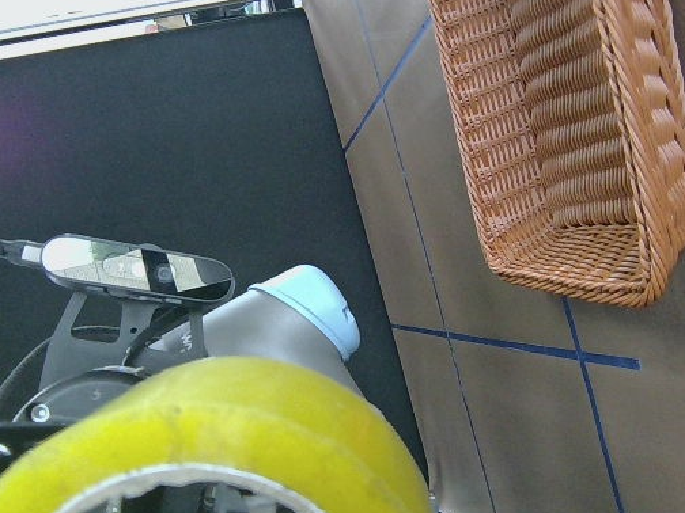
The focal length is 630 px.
The estimated depth of point (40, 103) from the camera is 4 feet.
Point (231, 68) appears at a camera distance of 4 feet.
The camera depth at point (246, 110) is 4 feet.
Between point (147, 414) and point (333, 206), the one closer to the camera is point (147, 414).
